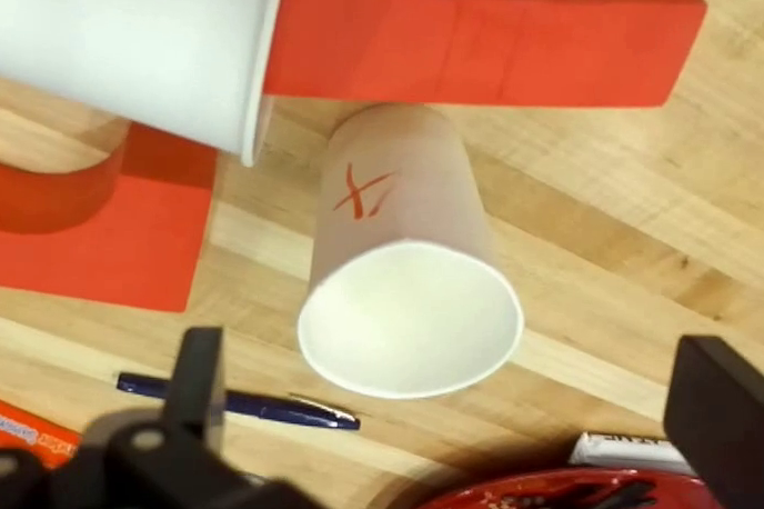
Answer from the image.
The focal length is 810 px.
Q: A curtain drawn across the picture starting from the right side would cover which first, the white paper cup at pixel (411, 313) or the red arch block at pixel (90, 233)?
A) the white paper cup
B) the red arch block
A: A
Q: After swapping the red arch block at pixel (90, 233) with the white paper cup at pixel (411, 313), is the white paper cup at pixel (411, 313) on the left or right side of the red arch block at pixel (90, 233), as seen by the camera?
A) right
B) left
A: B
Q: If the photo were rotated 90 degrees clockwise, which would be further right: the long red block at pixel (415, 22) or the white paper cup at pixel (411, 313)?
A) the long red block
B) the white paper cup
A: A
